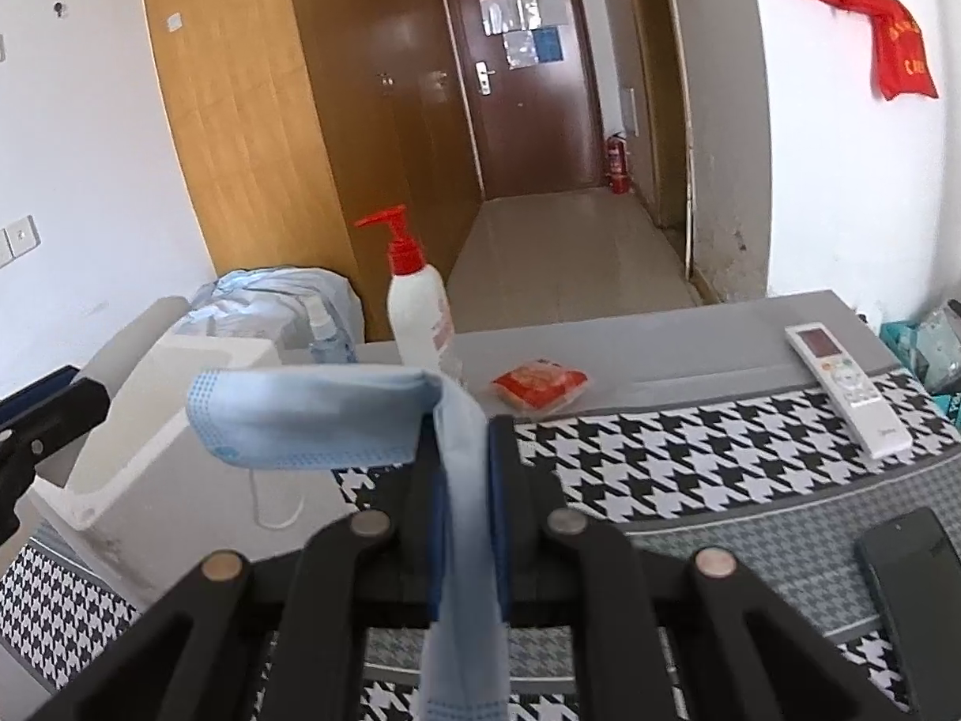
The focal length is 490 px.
If someone who confuses left with right were asked to point at the object on the right here, which would they point at, the red packet at pixel (540, 383) or the white remote?
Answer: the red packet
Turned a quarter turn clockwise, would the small spray bottle at pixel (323, 331) sit above the white remote in the picture?
Answer: yes
To move the small spray bottle at pixel (323, 331) farther from the middle of the picture, which way would it have to go, right or left?
Answer: left
Suppose the picture is spun 180°: on which side of the blue face mask does the red packet at pixel (540, 383) land, left or right?
Answer: left
